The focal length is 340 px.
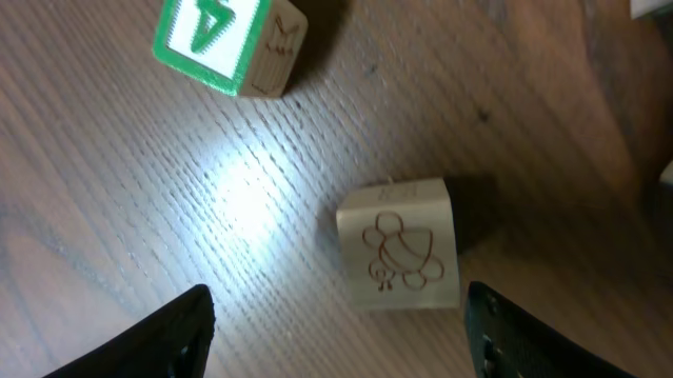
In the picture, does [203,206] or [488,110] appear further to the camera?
[203,206]

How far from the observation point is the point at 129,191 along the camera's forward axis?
143mm

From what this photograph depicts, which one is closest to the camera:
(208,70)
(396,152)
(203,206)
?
(208,70)

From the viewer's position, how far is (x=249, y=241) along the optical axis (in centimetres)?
13.5

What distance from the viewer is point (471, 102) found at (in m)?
0.107

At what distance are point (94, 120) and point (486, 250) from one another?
161 mm

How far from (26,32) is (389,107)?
152 mm

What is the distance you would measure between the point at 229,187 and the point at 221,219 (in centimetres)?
1.4

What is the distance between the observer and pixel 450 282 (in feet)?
0.295

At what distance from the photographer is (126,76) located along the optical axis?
0.433ft

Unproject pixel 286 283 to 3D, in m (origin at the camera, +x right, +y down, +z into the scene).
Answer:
(-0.020, 0.038, 0.136)

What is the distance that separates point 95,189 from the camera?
0.147 m

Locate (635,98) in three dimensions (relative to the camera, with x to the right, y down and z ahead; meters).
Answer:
(0.085, -0.026, 0.097)

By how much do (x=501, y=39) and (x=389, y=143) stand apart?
0.045m

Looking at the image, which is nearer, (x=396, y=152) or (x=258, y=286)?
(x=396, y=152)

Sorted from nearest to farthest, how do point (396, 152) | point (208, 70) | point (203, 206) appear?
point (208, 70) < point (396, 152) < point (203, 206)

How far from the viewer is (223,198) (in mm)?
134

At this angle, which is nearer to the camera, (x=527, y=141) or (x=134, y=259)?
(x=527, y=141)

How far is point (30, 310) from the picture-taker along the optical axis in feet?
0.568

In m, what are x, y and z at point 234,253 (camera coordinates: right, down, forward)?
(-0.041, 0.026, 0.138)

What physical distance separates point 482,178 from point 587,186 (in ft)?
0.099

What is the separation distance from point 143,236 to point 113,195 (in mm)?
22

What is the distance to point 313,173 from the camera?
0.404ft
